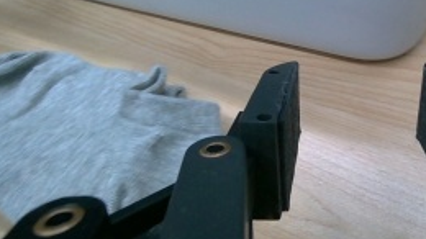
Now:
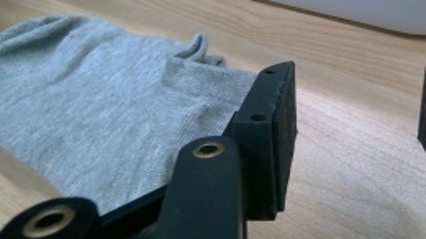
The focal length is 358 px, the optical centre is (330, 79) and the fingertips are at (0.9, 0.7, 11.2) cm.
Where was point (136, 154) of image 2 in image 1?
[91, 184]
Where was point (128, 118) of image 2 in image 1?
[86, 149]
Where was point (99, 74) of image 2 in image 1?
[61, 107]
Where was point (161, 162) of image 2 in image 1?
[112, 191]
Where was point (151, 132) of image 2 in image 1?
[107, 162]
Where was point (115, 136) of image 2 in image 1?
[72, 167]
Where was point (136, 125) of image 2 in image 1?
[93, 155]
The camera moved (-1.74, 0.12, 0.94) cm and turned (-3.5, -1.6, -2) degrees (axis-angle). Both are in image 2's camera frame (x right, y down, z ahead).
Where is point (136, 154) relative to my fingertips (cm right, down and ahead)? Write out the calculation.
In image 1: (91, 184)
Lens distortion: small
With the camera's turn undone = (91, 184) rotated by (3.5, 1.6, 2) degrees = (106, 151)
Disparity in x = 106 - 136 = -30 px
Pixels from centre = 106 - 330 = -224 px
Depth = (focal length * move right - pixels from centre * move ahead) / disparity = (358 * (-1.74) - (-224) * 0.94) / (-30) = (-622.92 - (-210.56)) / (-30) = -412.36 / (-30) = 13.7 cm
Right of the camera = (x - centre x) * depth / focal length = (136 - 330) * 13.7 / 358 = -7.4 cm
Down from the camera = (y - centre y) * depth / focal length = (154 - 79) * 13.7 / 358 = 2.9 cm
From the fingertips = (right, down, depth) - fingertips = (-7.4, 2.9, 13.7) - (0.9, 0.7, 11.2) = (-8.3, 2.2, 2.5) cm
Is that point where the fingertips would close? no
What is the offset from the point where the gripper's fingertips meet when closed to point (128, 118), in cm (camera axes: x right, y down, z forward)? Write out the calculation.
In image 1: (86, 149)
Lens distortion: small
With the camera's turn undone = (86, 149) rotated by (3.5, 1.6, 2) degrees = (101, 117)
Disparity in x = 101 - 128 = -27 px
Pixels from centre = 101 - 330 = -229 px
Depth = (focal length * move right - pixels from centre * move ahead) / disparity = (358 * (-1.74) - (-229) * 0.94) / (-27) = (-622.92 - (-215.26)) / (-27) = -407.66 / (-27) = 15.1 cm
Right of the camera = (x - centre x) * depth / focal length = (128 - 330) * 15.1 / 358 = -8.5 cm
Down from the camera = (y - centre y) * depth / focal length = (118 - 79) * 15.1 / 358 = 1.6 cm
From the fingertips = (right, down, depth) - fingertips = (-8.5, 1.6, 15.1) - (0.9, 0.7, 11.2) = (-9.4, 0.9, 3.9) cm
Is that point where the fingertips would close? no
